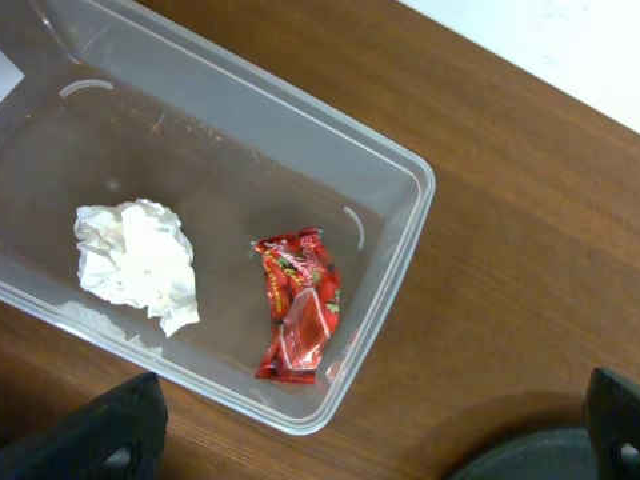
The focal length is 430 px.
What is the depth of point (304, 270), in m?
0.320
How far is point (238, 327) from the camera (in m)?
0.330
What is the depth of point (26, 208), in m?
0.319
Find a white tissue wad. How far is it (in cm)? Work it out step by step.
Pixel: (135, 271)
Endpoints: (79, 275), (190, 264)
Size in the image = √((190 − 79)² + (275 − 264)²) = 112 px
True size ≈ 8.1 cm
Distance from the camera = focal length × true size / size in the image = 430 × 8.1 / 112 = 31.1 cm
